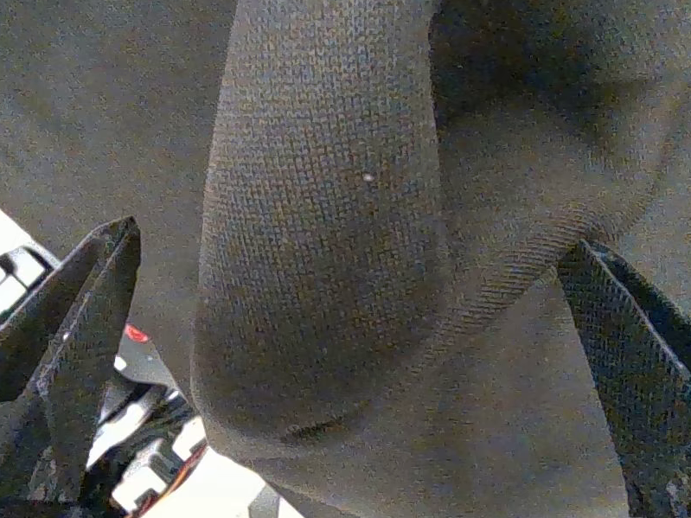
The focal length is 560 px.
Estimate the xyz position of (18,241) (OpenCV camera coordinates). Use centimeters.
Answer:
(-37.3, -2.0, 60.5)

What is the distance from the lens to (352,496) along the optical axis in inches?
5.72

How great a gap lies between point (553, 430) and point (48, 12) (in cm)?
17.6

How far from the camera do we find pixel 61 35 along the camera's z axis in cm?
14.4

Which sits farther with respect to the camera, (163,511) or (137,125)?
(163,511)

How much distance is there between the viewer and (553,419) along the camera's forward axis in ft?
0.506

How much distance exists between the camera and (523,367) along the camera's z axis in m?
0.148

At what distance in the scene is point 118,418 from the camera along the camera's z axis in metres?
0.680

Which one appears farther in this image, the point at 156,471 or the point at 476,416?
the point at 156,471

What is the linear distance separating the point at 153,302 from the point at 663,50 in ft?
0.471

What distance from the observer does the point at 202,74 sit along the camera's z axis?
0.463ft

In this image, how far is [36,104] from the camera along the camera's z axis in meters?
0.151

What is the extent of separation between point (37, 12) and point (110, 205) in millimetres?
55

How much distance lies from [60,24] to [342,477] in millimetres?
141

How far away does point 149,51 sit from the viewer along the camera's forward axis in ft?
0.465

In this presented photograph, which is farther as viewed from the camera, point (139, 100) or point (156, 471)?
point (156, 471)

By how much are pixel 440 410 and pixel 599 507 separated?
0.054m

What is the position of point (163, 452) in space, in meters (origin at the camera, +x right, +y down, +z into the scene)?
(-0.238, 0.252, 0.707)

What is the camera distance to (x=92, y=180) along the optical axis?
15.6 cm

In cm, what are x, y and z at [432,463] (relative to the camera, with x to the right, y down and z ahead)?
(2.2, 5.4, 14.8)

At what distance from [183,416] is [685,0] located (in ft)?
2.339
